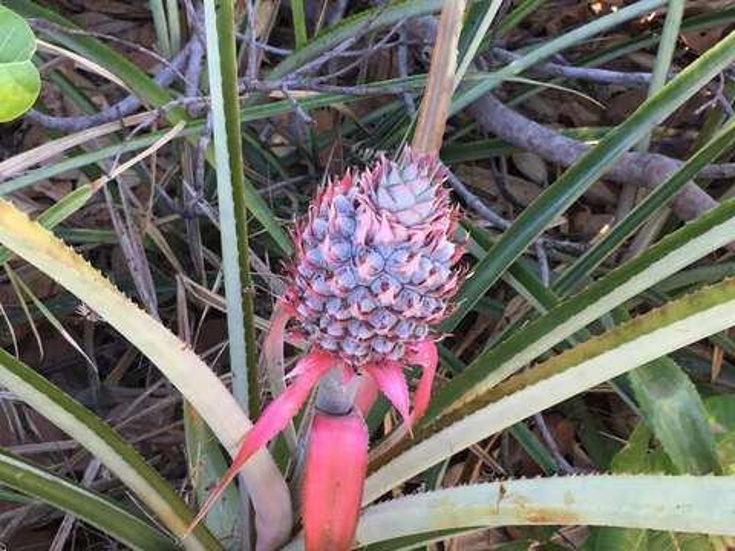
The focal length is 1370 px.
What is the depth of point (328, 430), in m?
0.711
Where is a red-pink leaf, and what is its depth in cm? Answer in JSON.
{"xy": [273, 421], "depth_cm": 66.9}
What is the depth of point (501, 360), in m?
0.782
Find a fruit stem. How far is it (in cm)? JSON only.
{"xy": [334, 392], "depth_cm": 73.3}
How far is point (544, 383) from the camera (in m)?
0.700
